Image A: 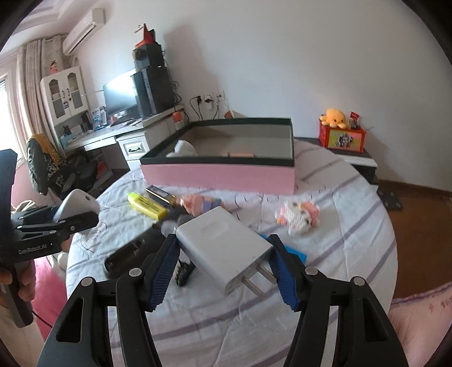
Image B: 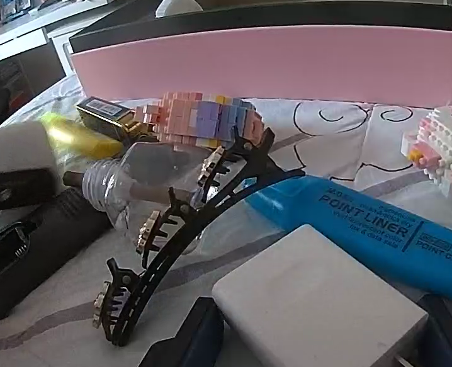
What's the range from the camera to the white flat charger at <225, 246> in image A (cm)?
9.2 cm
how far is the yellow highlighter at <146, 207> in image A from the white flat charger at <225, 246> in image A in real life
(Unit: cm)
20.2 cm
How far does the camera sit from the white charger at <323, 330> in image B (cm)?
8.8 cm
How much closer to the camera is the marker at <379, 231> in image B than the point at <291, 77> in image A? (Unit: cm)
91.2 cm
